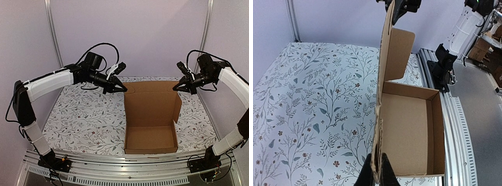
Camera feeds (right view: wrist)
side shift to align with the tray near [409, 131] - 3.8 inches right
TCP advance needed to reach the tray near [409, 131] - 9.0 inches
